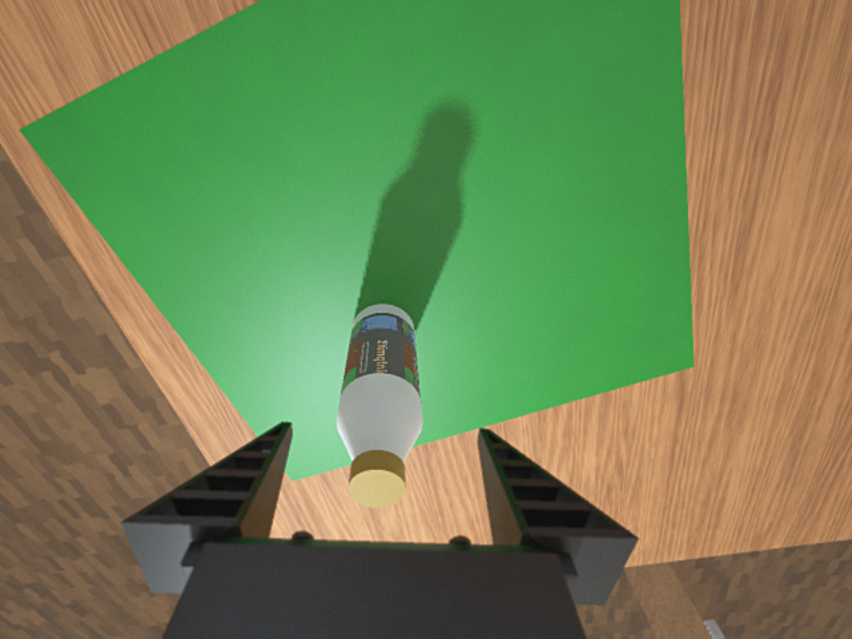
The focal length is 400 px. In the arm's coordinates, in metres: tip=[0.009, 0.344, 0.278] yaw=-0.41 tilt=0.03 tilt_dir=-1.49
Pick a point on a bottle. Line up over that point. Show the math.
Bottle: at (380, 404)
Spot straight below the gripper: (389, 246)
Error right in the picture ~ -0.003 m
Error up in the picture ~ -0.054 m
Picture right, in the arm's axes = (cos(yaw), sin(yaw)) = (cos(-0.41), sin(-0.41)) = (0.917, -0.399)
Picture up, in the arm's axes = (-sin(yaw), cos(yaw)) = (0.399, 0.917)
Move = error right * picture right + error up * picture up = -0.003 * (0.917, -0.399) + (-0.054) * (0.399, 0.917) = (-0.024, -0.048) m
Target = tip + move = (0.009, 0.344) + (-0.024, -0.048) = (-0.015, 0.296) m
Distance to move = sqrt((-0.024)**2 + (-0.048)**2) = 0.054 m
Lined up already (within 0.02 m)? 0.054 >= 0.02, so no
